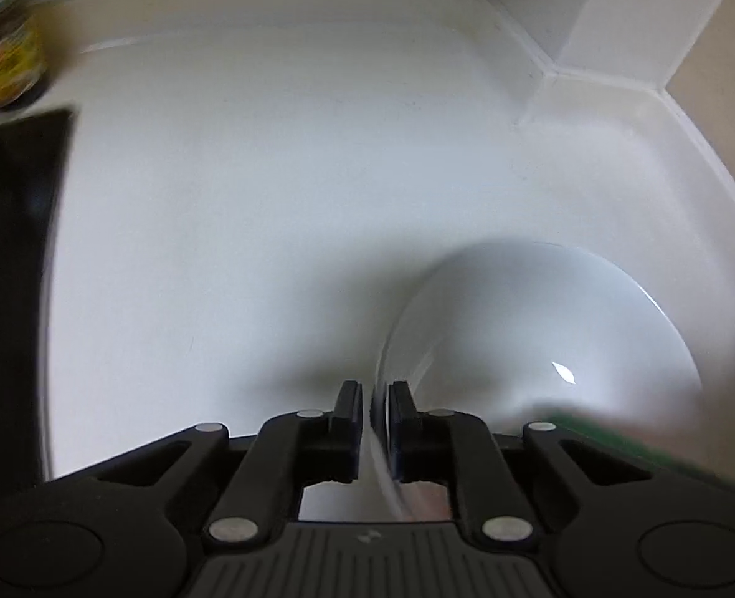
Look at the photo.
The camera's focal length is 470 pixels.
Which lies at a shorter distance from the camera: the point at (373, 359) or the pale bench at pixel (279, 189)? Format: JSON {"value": "point at (373, 359)"}
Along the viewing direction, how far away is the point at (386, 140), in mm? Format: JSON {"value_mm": 304}
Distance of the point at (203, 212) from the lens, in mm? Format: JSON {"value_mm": 248}
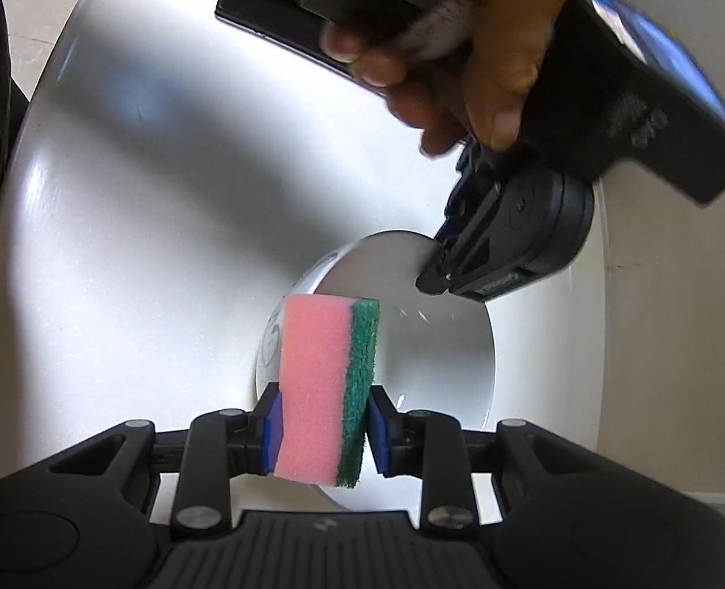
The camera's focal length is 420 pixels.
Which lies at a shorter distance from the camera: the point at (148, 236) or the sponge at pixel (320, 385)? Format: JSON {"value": "sponge at pixel (320, 385)"}
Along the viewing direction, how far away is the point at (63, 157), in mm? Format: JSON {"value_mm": 169}
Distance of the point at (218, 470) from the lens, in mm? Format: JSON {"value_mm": 72}
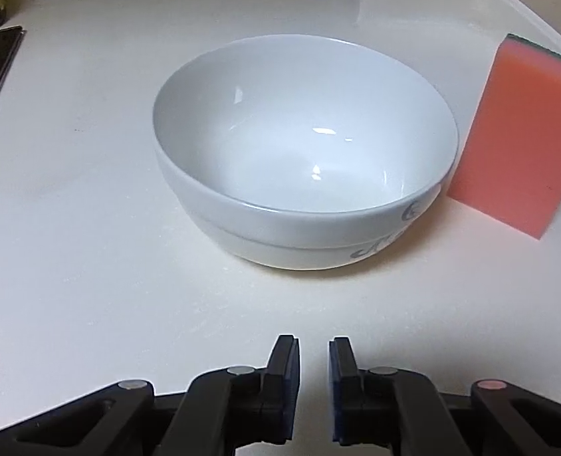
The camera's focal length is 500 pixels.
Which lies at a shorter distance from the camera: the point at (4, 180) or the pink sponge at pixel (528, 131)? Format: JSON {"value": "pink sponge at pixel (528, 131)"}
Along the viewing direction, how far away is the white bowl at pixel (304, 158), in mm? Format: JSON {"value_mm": 310}
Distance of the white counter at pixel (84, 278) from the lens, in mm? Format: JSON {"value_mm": 250}
